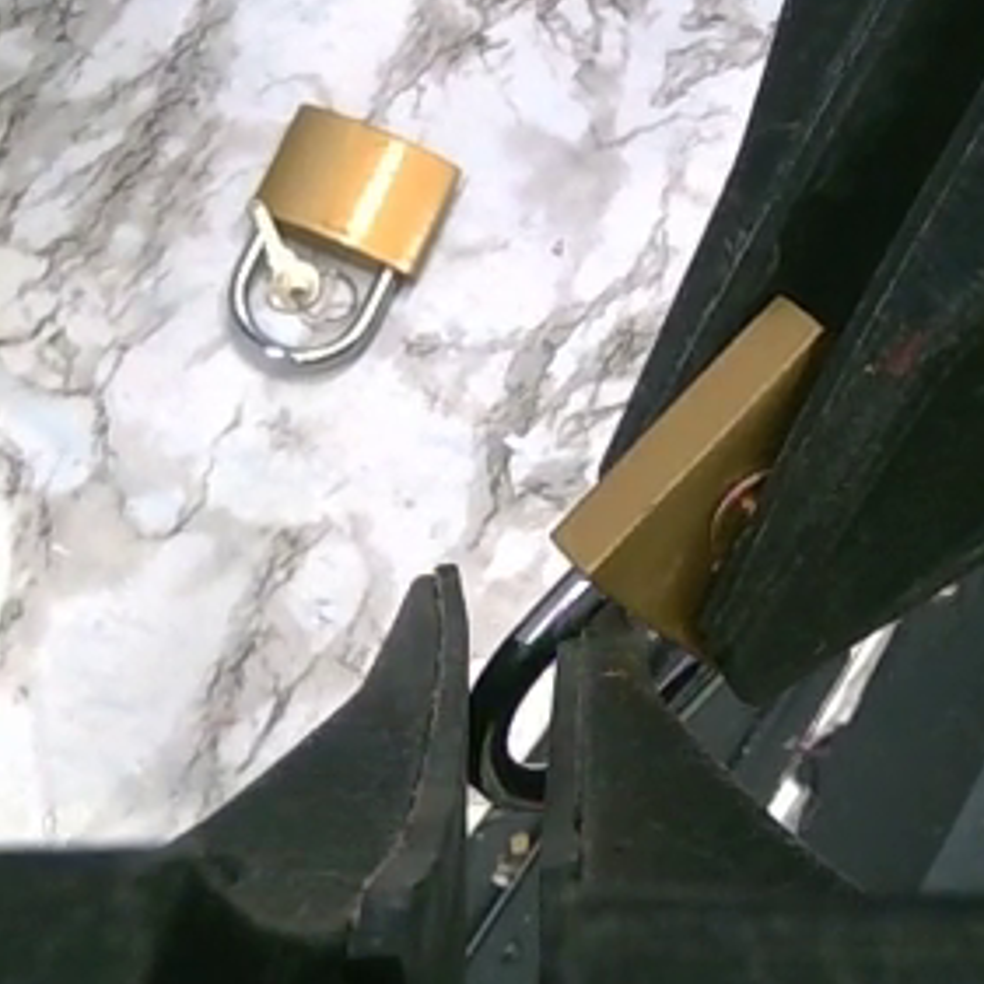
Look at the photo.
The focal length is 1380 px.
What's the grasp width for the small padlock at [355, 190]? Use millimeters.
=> About 54 mm, judging by the image.
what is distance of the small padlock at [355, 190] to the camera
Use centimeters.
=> The camera is 51.5 cm from the small padlock at [355, 190].
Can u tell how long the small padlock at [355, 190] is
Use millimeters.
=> It's about 96 mm long.
